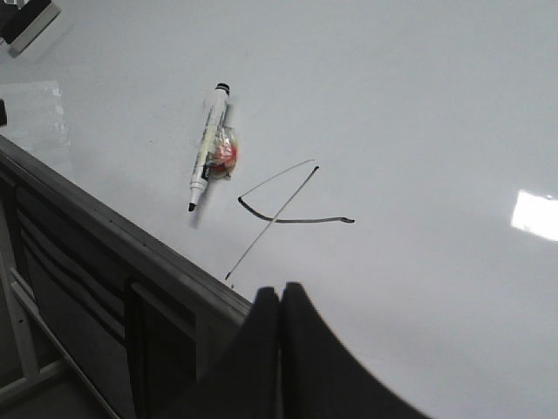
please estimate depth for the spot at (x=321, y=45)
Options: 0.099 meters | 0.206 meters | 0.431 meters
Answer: 0.431 meters
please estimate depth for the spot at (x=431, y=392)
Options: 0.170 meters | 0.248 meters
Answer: 0.248 meters
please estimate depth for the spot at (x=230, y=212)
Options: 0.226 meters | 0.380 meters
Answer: 0.380 meters
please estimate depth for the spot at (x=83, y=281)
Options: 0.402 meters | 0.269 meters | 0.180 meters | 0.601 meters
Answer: 0.601 meters
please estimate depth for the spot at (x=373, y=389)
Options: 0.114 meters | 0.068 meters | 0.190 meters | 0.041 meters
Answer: 0.068 meters
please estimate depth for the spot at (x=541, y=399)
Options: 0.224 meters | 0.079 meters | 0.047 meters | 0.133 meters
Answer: 0.224 meters
